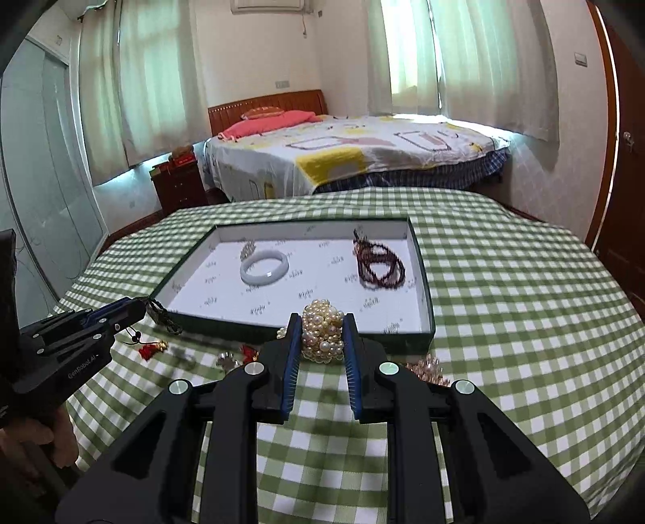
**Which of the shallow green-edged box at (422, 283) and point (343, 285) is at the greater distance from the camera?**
point (343, 285)

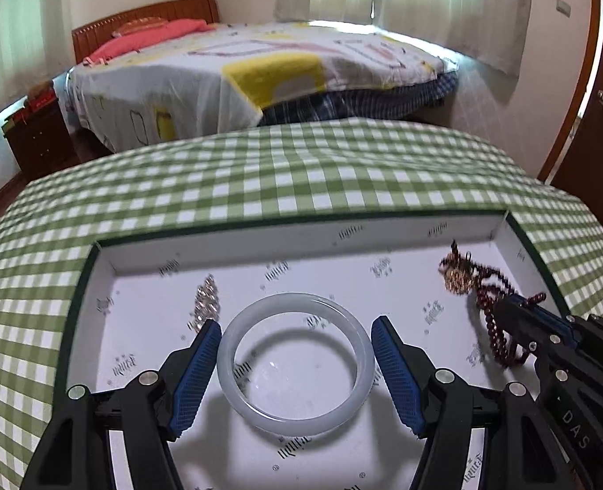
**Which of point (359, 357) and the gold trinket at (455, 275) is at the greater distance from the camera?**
gold trinket at (455, 275)

